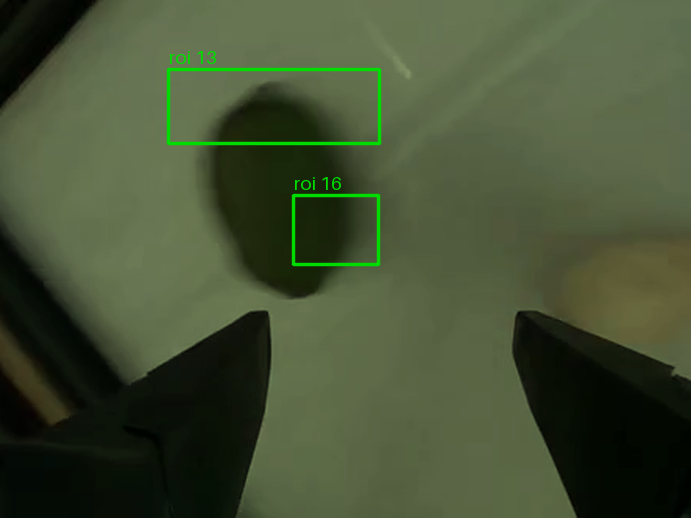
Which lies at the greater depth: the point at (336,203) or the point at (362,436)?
That would be the point at (362,436).
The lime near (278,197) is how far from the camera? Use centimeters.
The lime near (278,197) sits about 16.2 cm away.
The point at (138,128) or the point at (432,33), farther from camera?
The point at (138,128) is more distant.
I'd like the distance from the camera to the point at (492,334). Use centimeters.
20.1 cm.
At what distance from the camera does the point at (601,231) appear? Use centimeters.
It's roughly 18.6 cm from the lens.
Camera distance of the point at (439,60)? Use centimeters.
About 18.6 cm.
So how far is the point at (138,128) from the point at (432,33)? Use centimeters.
They're about 12.7 cm apart.
